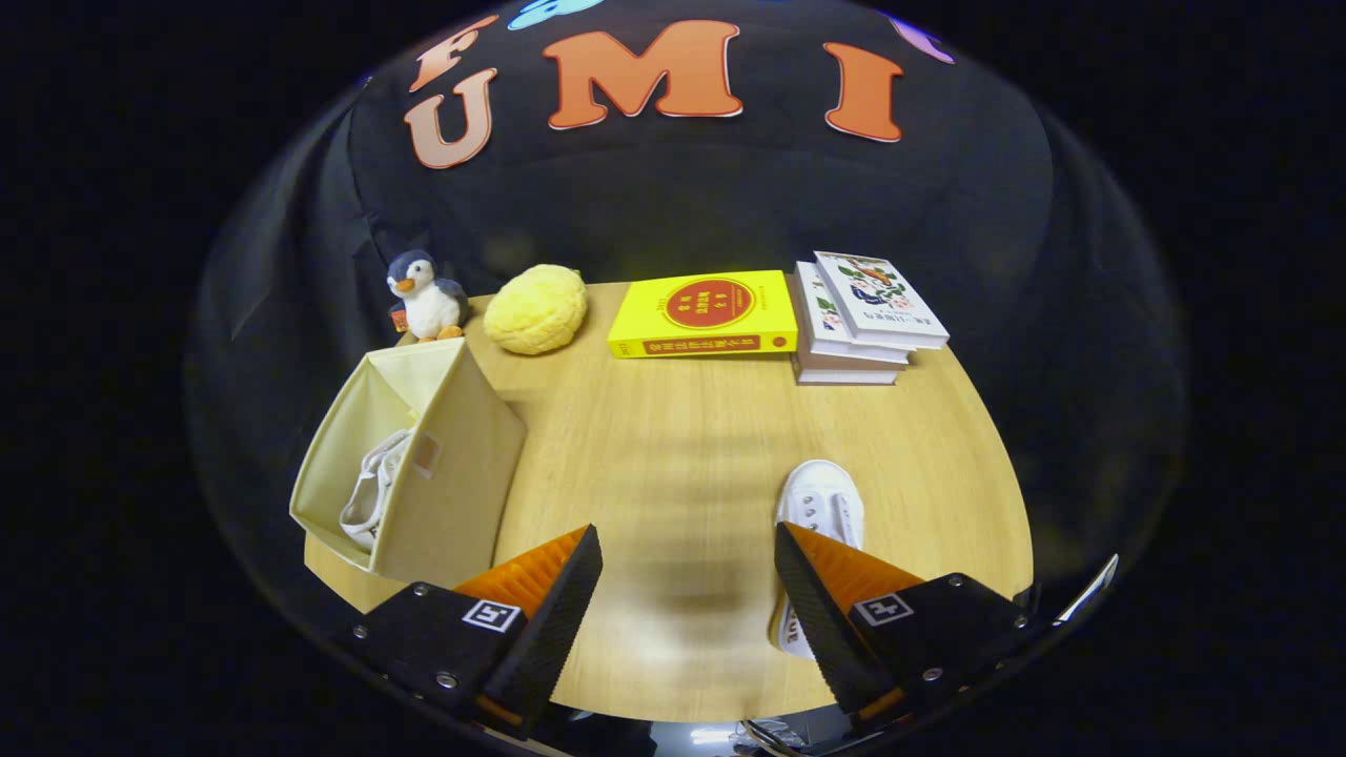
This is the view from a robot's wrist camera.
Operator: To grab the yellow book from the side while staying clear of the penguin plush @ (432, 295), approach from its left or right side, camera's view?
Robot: right
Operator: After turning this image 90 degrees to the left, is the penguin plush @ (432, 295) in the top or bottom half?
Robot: bottom
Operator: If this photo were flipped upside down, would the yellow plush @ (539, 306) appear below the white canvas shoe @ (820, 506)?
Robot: yes
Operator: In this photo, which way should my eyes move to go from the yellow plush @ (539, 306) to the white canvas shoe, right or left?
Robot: right
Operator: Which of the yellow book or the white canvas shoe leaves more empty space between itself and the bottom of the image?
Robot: the yellow book
